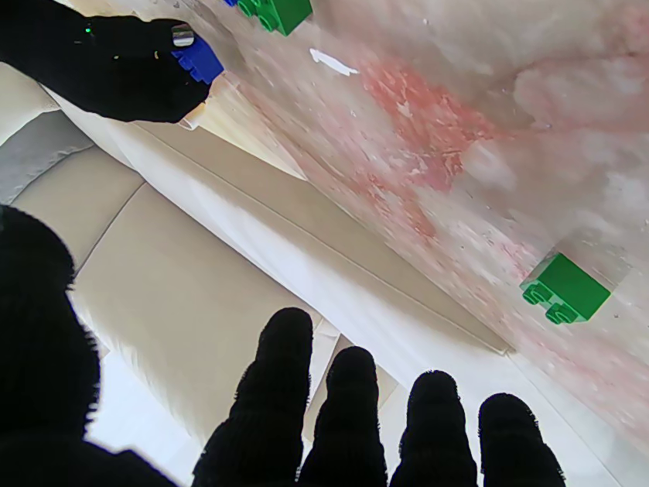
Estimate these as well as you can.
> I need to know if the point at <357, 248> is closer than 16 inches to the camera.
No.
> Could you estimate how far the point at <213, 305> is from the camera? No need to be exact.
22 inches.
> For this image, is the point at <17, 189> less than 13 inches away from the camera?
No.
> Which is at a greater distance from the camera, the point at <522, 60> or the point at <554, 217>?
The point at <554, 217> is further.
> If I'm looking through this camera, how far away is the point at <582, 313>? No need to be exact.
Looks like 8 inches.
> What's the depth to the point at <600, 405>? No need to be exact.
It's 16 inches away.
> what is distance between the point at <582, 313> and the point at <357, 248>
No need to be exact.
roughly 14 inches
